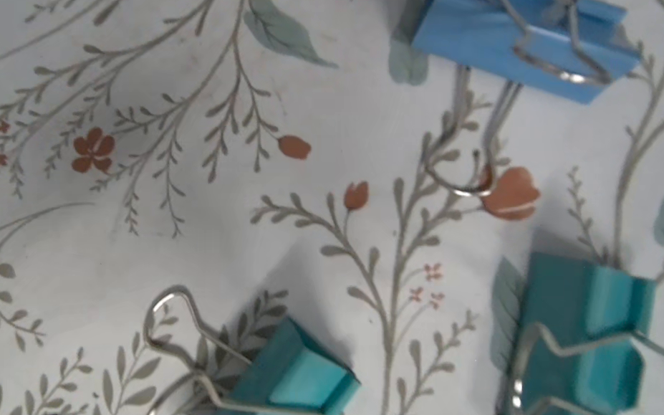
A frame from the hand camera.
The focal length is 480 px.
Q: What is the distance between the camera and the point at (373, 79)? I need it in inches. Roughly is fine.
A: About 6 in.
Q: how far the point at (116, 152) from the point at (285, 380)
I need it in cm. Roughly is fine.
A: About 8 cm.
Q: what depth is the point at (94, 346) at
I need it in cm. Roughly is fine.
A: About 14 cm.
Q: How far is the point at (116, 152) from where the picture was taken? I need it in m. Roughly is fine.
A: About 0.14 m.
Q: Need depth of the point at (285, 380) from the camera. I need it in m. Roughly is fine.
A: About 0.14 m.
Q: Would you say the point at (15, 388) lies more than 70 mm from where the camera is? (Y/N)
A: Y.
